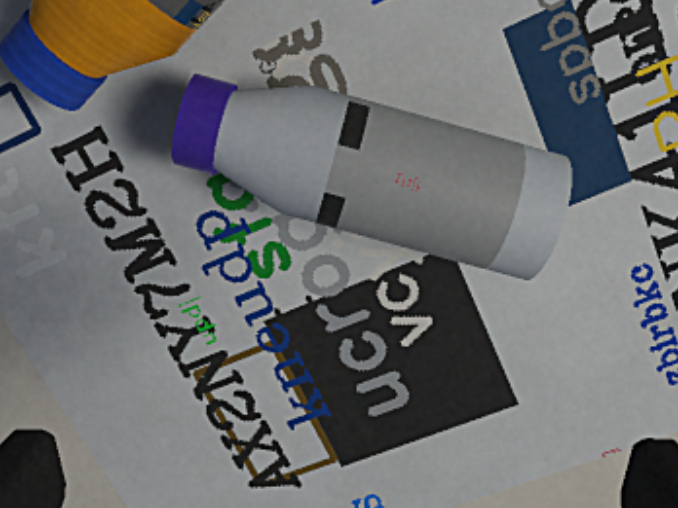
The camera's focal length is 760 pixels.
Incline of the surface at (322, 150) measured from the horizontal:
18 degrees
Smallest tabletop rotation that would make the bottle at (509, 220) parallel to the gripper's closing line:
15 degrees
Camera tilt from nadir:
20 degrees
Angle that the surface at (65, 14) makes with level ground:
28 degrees
